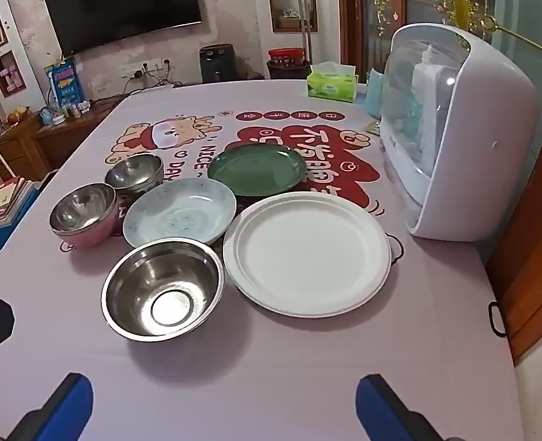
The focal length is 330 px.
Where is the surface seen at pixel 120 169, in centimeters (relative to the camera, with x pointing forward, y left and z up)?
(56.4, 27.5, 10.5)

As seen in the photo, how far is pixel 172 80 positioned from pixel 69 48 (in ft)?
2.863

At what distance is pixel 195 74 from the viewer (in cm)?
218.3

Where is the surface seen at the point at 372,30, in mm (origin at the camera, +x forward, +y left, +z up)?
(1230, -467, 851)

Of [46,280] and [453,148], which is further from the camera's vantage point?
[46,280]

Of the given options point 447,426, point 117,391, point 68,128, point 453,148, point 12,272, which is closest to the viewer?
point 447,426

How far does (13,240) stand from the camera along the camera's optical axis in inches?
20.52

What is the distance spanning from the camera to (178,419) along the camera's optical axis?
0.284 m

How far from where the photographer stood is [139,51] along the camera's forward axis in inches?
80.50

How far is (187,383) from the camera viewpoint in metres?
0.316

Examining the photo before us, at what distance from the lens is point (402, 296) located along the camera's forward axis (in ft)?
1.300

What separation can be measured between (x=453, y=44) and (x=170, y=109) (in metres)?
0.763

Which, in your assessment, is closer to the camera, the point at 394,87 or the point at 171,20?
the point at 394,87

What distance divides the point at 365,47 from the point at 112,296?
1.578m

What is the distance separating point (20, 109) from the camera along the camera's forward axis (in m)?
2.008

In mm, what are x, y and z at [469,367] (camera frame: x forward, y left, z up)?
(316, -249, -160)

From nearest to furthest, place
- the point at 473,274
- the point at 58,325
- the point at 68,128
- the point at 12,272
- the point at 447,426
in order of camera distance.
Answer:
the point at 447,426 < the point at 58,325 < the point at 473,274 < the point at 12,272 < the point at 68,128

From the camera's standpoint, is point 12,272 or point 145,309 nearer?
point 145,309

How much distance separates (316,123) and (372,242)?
1.343 ft

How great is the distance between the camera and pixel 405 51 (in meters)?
0.468

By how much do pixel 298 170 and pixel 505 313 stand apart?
16.07 inches

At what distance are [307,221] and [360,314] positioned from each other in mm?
174

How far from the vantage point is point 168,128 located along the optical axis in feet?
2.601
